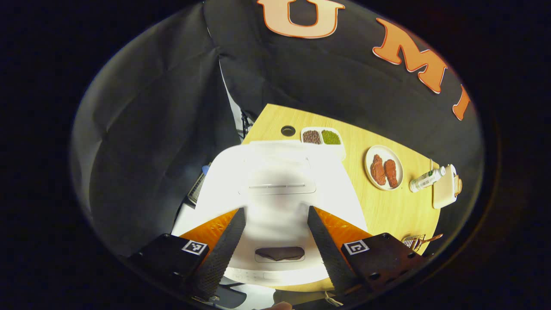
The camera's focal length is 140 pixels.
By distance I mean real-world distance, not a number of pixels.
need distance pixel (162, 175) to pixel (259, 82)
Use a full sentence. The actual distance between pixel (162, 175) and pixel (259, 82) is close to 72.4cm.
Compare the depth of pixel (187, 71) and pixel (259, 82). Which is farther? Use a full sentence. Measured from the camera, the farther of pixel (187, 71) and pixel (259, 82) is pixel (259, 82).
Pixel (316, 75) or pixel (286, 105), which one's closer? Use a full sentence. For pixel (286, 105) versus pixel (316, 75), closer to the camera is pixel (316, 75).
In this photo, does pixel (277, 64) lie less than 30cm from the point the shot was taken from? Write 1 for yes and 0 for no. 0
